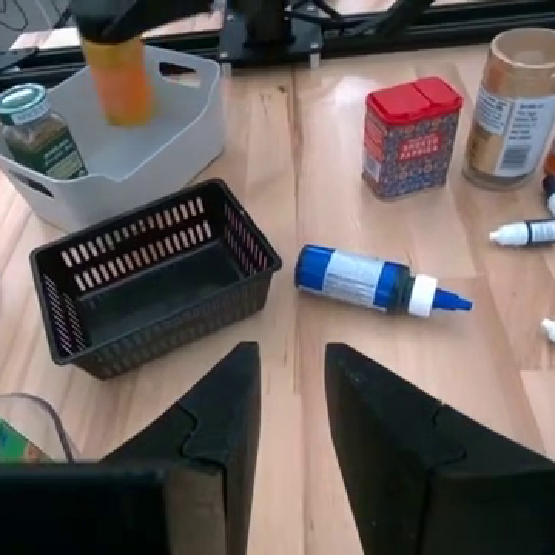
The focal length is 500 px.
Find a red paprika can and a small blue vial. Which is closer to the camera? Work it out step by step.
Red paprika can: pixel (415, 108), depth ≈ 38.0 cm
Small blue vial: pixel (353, 278), depth ≈ 34.3 cm
Comparison: 34.3 < 38.0
Closer to the camera: small blue vial
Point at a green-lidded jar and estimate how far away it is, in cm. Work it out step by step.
Position in the image: (37, 137)
Endpoints: (10, 150), (65, 123)
Apparent size = √((65 - 10)² + (150 - 123)²) = 61 px
Actual size ≈ 5.1 cm
Distance from the camera = focal length · actual size / apparent size = 500 · 5.1 / 61 = 41.8 cm
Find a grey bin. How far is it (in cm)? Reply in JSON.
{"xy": [130, 185], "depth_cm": 41.3}
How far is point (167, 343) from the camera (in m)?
0.34
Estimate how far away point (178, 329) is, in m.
0.33
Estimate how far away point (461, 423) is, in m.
0.07
